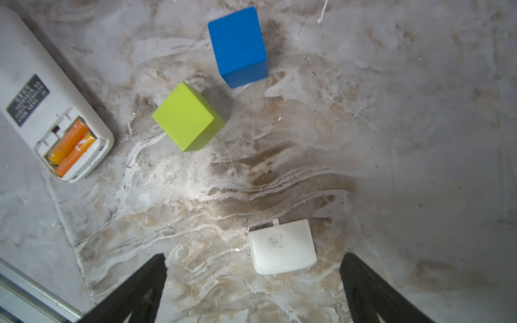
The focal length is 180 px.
A scan reads the image's pixels row by row starting from the bottom. Which does it reach first, the blue cube seen at 236,35 or the green cube seen at 185,116?
the green cube
Ranking the objects by how close they appear to the image's bottom edge, closest first, does the green cube seen at 185,116 rank above the blue cube seen at 236,35?
yes
